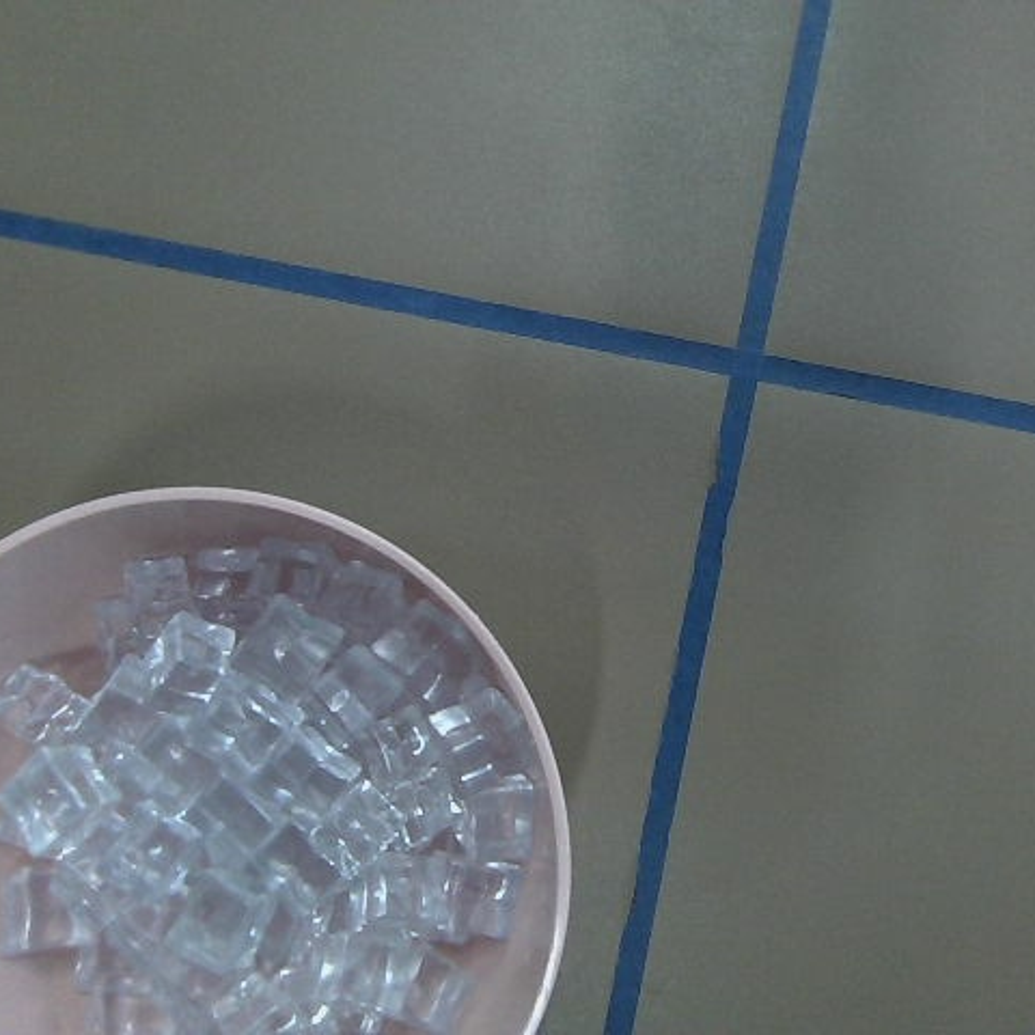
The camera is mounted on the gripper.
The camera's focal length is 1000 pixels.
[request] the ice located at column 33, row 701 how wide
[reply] 0.026 metres wide.
